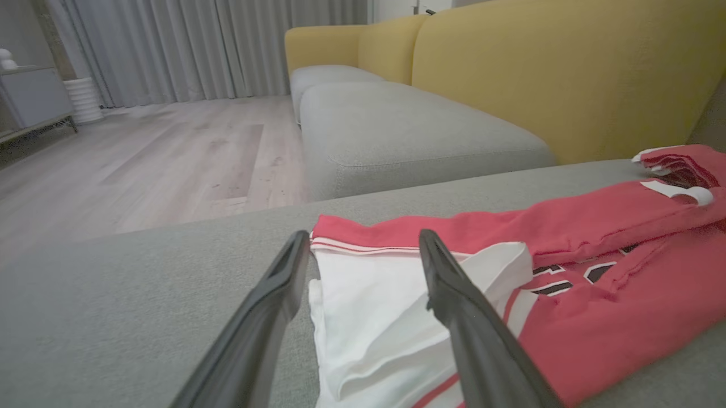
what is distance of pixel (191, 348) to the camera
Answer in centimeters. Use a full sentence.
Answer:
The camera sees pixel (191, 348) at a depth of 16.9 centimeters.
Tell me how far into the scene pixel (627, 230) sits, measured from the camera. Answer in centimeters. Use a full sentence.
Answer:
The distance from the camera to pixel (627, 230) is 21.5 centimeters.
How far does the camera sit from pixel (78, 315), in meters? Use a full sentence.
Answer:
Pixel (78, 315) lies at roughly 0.195 meters from the camera.
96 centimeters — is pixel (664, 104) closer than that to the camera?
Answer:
Yes.
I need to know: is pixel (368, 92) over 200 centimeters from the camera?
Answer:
No.
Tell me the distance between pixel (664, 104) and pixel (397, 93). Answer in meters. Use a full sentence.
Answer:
As the crow flies, pixel (664, 104) to pixel (397, 93) is 0.756 meters.
